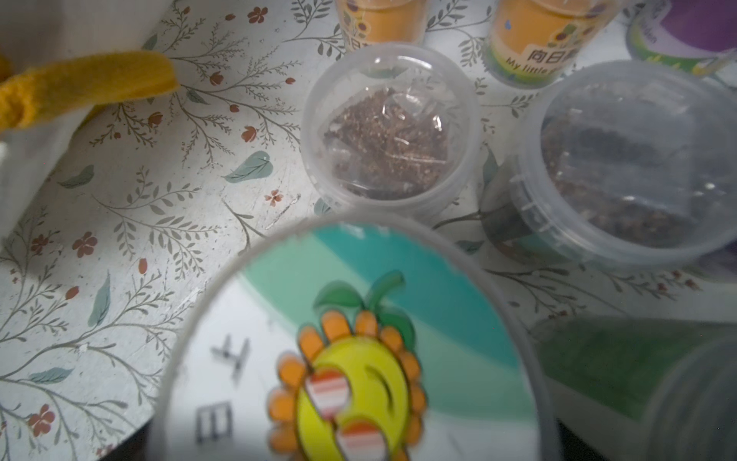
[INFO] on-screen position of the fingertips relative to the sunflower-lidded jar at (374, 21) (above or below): Below.
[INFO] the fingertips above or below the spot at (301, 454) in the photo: Above.
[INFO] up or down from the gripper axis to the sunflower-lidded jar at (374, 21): Up.
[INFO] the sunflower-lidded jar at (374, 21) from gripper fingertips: 16.0 cm.
